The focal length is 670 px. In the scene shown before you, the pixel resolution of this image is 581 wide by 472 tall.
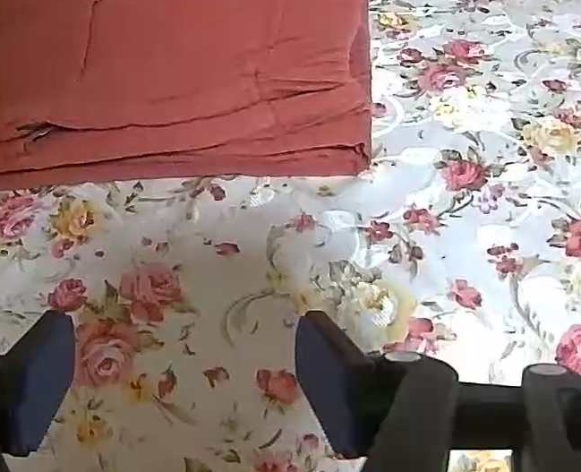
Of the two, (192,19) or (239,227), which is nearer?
(239,227)

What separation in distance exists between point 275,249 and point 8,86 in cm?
16.3

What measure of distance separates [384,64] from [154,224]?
0.162 meters

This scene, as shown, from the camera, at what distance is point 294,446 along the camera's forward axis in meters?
0.223

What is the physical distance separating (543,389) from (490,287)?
171mm

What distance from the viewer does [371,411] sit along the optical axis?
9.8 centimetres

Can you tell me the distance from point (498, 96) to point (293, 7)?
119 millimetres

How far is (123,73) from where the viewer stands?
30.9 cm

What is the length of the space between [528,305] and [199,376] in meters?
0.128

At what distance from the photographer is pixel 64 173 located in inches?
11.57

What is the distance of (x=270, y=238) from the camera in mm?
271

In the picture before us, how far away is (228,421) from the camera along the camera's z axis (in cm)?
22.7

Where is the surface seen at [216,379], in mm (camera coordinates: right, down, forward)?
(-26, 51, 234)

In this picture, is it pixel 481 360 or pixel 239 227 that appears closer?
pixel 481 360

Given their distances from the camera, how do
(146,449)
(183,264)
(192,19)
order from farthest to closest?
(192,19) → (183,264) → (146,449)

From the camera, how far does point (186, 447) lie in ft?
0.723

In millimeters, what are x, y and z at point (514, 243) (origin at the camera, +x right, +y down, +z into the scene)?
(94, 4, 269)

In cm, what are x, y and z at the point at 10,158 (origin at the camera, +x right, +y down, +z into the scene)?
(-12.5, -3.4, 27.9)

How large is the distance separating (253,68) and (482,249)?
0.132 metres

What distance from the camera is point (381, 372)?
0.100m

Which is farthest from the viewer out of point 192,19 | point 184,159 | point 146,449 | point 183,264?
point 192,19

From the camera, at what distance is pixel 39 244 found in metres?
0.267

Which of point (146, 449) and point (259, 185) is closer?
point (146, 449)
